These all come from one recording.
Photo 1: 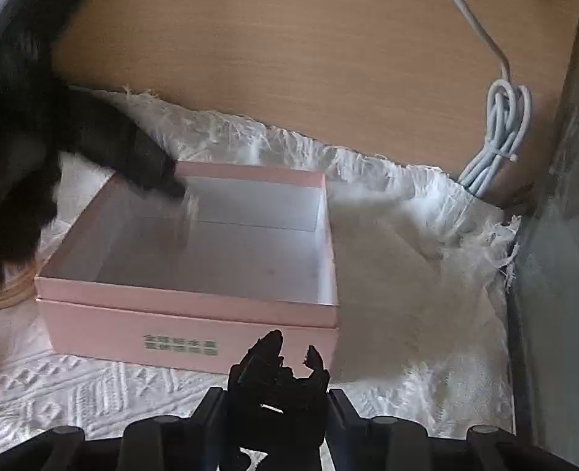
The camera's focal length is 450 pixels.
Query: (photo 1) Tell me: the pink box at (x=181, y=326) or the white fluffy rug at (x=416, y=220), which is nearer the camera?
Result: The pink box
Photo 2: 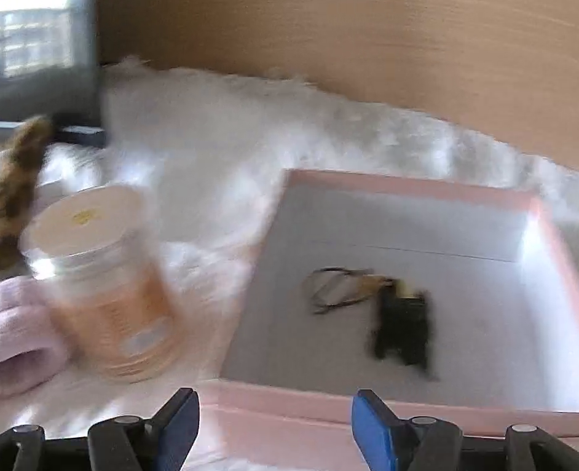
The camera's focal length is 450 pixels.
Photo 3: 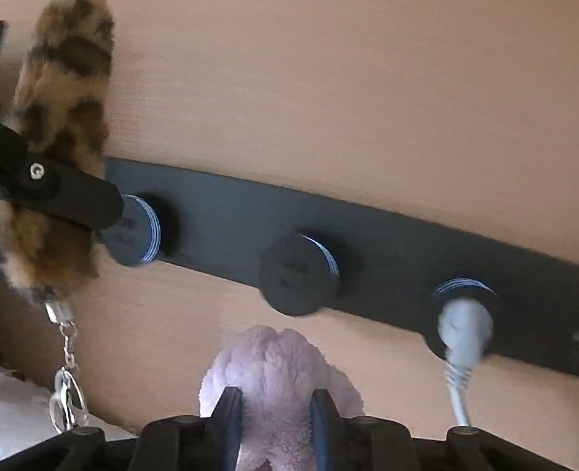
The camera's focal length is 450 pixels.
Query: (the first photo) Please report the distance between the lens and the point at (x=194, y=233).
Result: 445 mm
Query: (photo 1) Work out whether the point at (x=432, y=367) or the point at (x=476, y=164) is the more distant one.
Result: The point at (x=476, y=164)
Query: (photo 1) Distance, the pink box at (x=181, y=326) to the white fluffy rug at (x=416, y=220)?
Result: 267 mm
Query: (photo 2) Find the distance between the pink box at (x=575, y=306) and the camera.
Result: 232 mm
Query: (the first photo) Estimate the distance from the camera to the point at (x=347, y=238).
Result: 447 mm
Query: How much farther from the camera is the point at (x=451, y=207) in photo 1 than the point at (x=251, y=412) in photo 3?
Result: 302 mm
